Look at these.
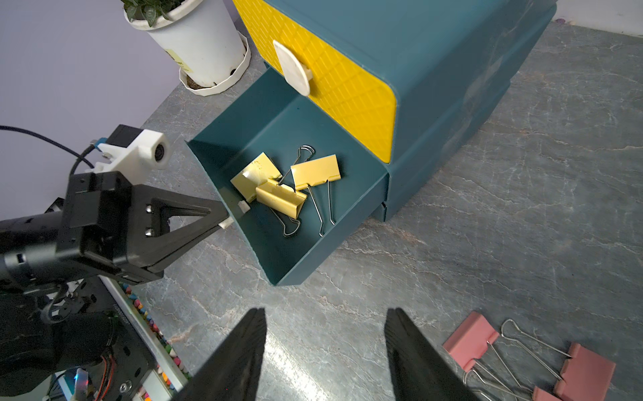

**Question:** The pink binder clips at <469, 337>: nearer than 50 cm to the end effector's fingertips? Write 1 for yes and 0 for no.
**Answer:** 1

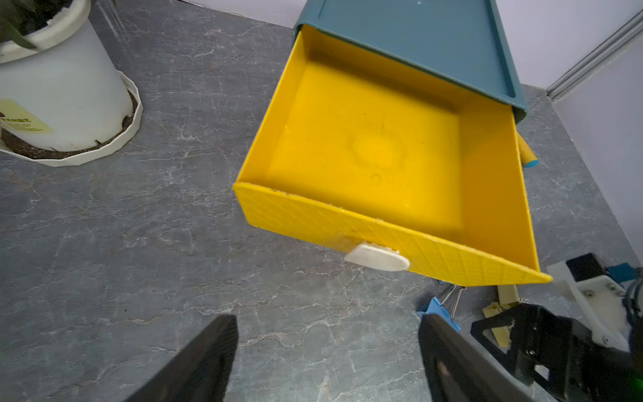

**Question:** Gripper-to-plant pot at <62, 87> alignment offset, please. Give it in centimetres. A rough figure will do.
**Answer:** left 29 and up 8

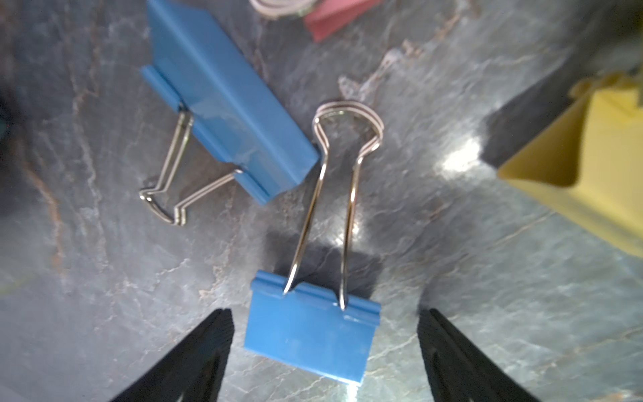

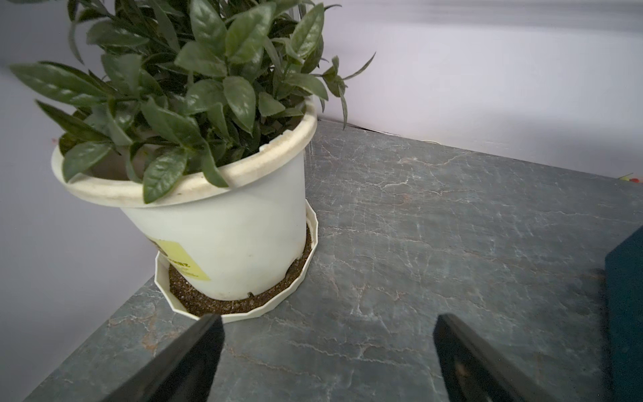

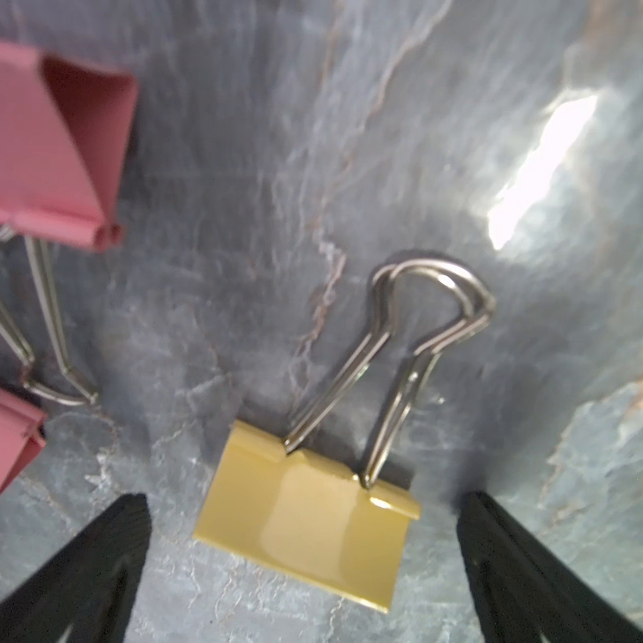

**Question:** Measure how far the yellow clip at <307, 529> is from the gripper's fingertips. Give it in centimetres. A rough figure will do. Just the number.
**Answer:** 1

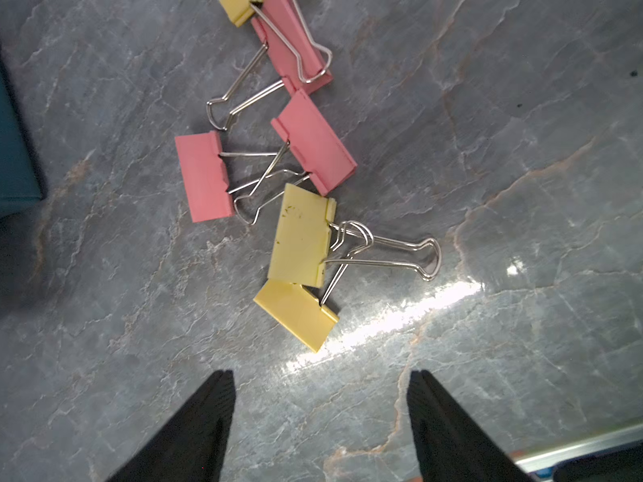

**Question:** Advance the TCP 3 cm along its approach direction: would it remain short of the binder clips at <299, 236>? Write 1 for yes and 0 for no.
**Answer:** 1

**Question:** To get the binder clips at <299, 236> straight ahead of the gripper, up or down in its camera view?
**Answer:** up

